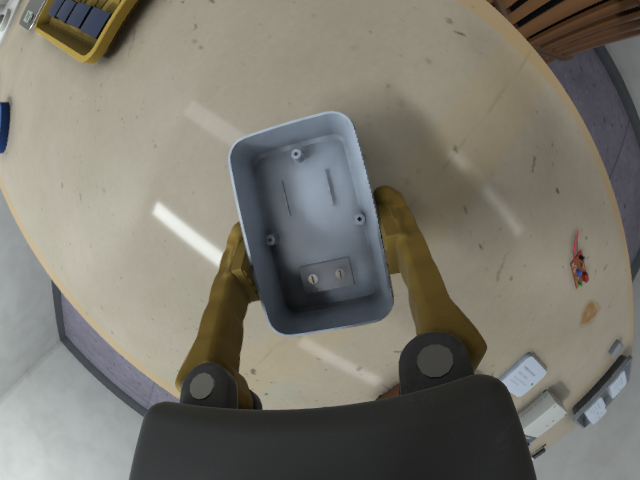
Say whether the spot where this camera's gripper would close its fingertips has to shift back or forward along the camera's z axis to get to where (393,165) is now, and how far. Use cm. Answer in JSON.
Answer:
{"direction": "forward", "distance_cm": 3.5}

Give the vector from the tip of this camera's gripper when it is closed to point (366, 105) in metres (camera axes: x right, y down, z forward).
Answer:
(0.035, -0.089, 0.022)

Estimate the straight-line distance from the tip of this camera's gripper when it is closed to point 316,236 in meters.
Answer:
0.005

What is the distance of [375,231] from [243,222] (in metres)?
0.060

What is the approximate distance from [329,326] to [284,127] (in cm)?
9.6

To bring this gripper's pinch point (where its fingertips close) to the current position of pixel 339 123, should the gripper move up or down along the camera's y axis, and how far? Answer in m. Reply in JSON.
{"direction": "up", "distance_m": 0.049}

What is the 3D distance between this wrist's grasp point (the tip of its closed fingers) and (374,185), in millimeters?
67

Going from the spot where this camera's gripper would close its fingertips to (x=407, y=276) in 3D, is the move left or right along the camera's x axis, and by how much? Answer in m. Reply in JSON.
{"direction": "right", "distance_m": 0.035}

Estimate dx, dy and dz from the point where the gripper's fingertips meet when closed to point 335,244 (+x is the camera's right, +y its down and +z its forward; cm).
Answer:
(1.0, 0.9, -0.3)

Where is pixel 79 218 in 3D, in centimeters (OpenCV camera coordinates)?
(-29.8, -2.7, 20.5)

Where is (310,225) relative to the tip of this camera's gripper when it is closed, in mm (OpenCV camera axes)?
(-3, -1, -2)

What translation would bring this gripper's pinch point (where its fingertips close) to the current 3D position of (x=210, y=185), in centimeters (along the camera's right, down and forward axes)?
(-8.6, -3.7, 4.9)

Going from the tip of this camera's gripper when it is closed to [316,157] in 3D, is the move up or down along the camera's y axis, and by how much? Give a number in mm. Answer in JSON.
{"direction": "up", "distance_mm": 38}

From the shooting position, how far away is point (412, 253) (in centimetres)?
8.6

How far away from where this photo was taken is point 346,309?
127mm

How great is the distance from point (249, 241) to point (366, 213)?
0.058m

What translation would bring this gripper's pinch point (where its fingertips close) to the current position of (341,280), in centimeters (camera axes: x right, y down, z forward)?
(1.4, 2.9, -0.3)

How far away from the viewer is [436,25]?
129 mm

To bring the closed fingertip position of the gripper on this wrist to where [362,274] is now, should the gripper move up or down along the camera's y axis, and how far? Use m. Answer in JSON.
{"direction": "down", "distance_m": 0.026}

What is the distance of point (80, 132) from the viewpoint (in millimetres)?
172
